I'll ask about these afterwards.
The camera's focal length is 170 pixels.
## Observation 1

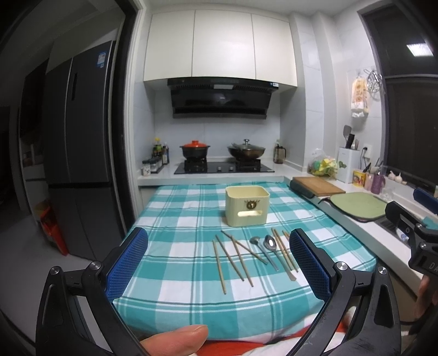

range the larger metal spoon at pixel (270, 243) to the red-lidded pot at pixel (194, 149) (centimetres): 94.8
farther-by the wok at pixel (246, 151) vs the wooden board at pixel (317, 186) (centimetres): 42.0
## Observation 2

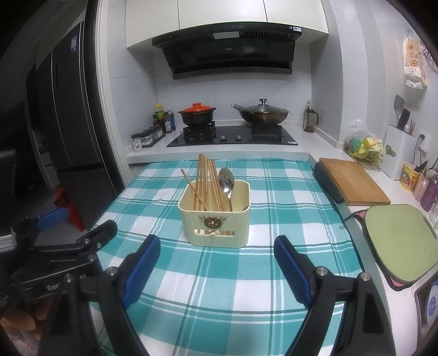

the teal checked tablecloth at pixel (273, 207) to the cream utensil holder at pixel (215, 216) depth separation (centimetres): 16.6
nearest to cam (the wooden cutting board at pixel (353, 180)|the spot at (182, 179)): wooden cutting board at pixel (353, 180)
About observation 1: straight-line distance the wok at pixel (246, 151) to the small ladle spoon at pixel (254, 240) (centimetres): 83.7
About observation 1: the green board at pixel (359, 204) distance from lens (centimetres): 58.8
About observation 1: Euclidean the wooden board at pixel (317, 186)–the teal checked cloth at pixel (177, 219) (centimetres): 75.3
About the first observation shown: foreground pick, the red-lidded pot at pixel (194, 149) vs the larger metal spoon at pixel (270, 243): larger metal spoon
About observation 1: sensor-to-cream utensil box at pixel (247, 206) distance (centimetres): 60.8
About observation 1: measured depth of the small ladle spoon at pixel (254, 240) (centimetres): 53.4
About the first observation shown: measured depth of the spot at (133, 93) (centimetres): 88.5
